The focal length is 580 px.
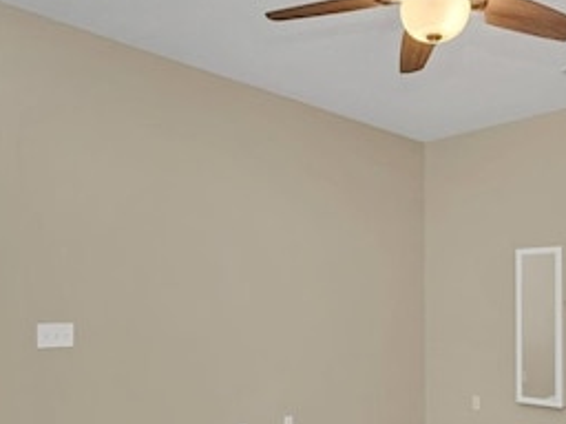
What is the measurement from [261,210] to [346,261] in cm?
94

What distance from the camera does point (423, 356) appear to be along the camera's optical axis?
5.35 m

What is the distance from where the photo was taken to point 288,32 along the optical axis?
3.57 metres

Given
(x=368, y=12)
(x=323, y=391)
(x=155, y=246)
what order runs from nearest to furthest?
(x=368, y=12), (x=155, y=246), (x=323, y=391)

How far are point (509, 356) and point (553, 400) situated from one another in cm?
54

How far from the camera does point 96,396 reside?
11.4ft

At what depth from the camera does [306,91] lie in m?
4.52

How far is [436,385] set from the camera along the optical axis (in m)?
5.22

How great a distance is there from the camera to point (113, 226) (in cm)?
371

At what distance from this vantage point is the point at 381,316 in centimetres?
507

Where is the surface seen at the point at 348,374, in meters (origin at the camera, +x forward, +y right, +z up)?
(4.73, 0.57, -1.39)

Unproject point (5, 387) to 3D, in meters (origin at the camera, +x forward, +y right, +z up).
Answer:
(3.22, -1.42, -0.95)

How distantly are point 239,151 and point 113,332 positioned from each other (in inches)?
60.3

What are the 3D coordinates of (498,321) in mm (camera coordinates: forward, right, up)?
(4825, 1930, -977)

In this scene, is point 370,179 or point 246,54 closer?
point 246,54

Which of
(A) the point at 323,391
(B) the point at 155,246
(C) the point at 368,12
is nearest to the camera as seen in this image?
(C) the point at 368,12

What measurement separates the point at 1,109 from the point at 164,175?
36.7 inches

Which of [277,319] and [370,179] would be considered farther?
[370,179]

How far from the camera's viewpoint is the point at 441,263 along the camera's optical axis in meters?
5.39

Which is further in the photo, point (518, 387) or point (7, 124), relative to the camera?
point (518, 387)

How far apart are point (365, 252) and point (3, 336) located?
9.32 ft

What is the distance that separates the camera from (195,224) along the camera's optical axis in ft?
13.3

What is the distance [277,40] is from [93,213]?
58.5 inches
